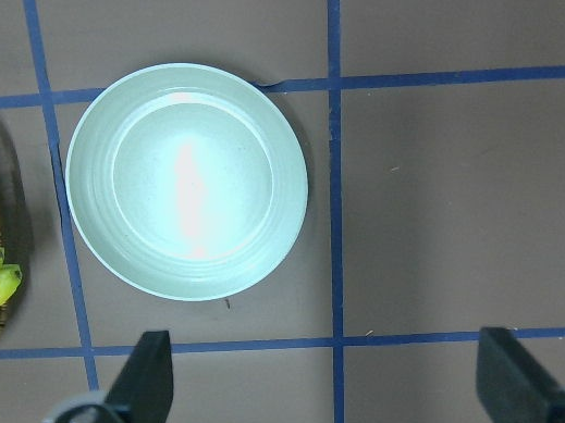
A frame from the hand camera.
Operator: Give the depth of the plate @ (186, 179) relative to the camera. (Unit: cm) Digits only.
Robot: 43.3
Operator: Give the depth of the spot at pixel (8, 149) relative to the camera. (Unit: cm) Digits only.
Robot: 43.3
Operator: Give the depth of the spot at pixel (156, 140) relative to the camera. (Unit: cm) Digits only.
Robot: 42.4
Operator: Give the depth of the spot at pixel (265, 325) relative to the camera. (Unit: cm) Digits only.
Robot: 47.3
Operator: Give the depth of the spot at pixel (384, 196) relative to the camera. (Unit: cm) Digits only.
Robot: 44.0
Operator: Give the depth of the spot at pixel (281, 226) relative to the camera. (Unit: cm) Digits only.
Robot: 43.2
